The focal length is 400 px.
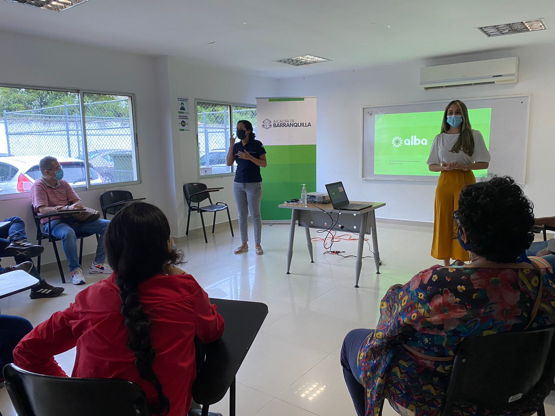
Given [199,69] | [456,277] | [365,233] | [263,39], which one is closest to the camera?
[456,277]

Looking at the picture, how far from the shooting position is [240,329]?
4.66 feet

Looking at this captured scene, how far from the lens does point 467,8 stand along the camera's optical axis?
368 cm

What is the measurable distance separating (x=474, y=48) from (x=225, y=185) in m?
4.14

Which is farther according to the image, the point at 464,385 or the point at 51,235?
the point at 51,235

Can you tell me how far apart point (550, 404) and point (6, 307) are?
395 cm

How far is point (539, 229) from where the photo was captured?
269 cm

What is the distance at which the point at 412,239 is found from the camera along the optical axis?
5563 mm

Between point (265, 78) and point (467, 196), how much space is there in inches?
259

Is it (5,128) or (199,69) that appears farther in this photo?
(199,69)

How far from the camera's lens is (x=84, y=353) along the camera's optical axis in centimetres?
109

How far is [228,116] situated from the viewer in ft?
22.1

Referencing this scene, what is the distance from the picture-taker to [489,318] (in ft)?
3.68

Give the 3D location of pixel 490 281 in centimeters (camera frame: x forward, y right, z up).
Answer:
(113, 60, -21)

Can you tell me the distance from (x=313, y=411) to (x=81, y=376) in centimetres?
130

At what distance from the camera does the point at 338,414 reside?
2.01 metres

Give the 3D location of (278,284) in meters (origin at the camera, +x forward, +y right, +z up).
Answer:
(3.92, 0.01, -0.75)

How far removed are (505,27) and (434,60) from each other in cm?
158

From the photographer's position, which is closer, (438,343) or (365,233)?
(438,343)

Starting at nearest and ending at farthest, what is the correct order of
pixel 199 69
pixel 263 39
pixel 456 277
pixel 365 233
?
pixel 456 277, pixel 365 233, pixel 263 39, pixel 199 69

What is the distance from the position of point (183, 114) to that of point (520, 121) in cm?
466

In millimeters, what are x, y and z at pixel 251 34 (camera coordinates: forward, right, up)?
(4484, -294, 1932)

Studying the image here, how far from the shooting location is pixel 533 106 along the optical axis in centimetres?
538
